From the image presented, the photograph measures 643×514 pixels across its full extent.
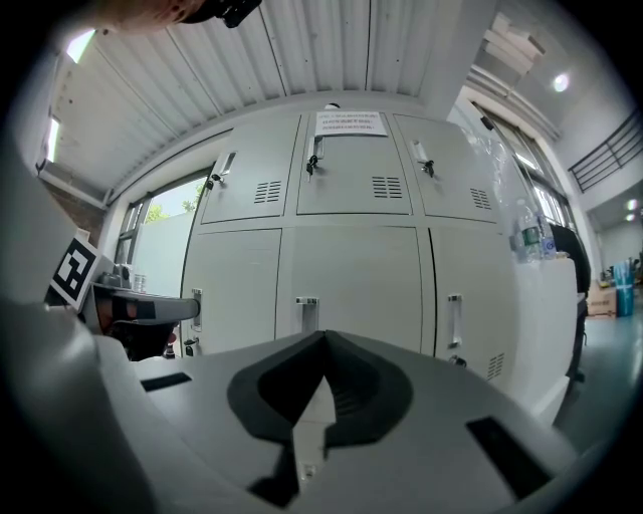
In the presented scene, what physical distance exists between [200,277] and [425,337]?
531mm

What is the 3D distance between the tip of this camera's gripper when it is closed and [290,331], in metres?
0.201

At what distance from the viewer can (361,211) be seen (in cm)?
31.8

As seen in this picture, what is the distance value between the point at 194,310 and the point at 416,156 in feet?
1.940

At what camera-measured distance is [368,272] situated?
287mm

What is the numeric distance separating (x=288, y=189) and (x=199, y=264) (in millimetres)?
303

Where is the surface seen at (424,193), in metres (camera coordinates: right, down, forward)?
(0.241, -0.155, 0.316)

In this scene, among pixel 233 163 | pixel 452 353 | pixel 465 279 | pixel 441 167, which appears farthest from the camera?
pixel 233 163

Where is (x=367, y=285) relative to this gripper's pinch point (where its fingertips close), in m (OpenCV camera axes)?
(0.087, 0.002, 0.175)

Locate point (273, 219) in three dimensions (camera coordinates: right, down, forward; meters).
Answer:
(-0.119, -0.086, 0.334)

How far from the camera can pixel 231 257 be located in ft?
1.060

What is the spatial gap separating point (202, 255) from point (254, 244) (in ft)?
0.538

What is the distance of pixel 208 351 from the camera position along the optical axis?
27.8cm

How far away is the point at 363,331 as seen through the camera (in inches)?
10.33

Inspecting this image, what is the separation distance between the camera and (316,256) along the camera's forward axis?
0.998ft

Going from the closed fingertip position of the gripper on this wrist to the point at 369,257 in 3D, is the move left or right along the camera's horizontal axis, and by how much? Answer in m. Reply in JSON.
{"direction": "right", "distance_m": 0.094}

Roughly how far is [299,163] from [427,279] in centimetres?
41.6

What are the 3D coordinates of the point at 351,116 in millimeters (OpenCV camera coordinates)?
(86, -470, 399)

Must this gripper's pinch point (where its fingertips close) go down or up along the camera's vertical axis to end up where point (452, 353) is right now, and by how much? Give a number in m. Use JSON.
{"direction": "down", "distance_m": 0.147}

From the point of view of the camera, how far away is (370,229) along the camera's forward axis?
1.006 ft

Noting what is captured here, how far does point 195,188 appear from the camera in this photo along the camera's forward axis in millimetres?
1441

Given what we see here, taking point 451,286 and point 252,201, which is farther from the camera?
point 252,201

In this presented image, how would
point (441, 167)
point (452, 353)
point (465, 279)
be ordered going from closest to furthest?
point (452, 353), point (465, 279), point (441, 167)

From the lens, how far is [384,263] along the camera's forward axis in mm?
288

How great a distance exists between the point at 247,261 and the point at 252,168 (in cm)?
28.0

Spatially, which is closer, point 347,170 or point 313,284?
point 313,284

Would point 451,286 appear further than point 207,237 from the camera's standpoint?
No
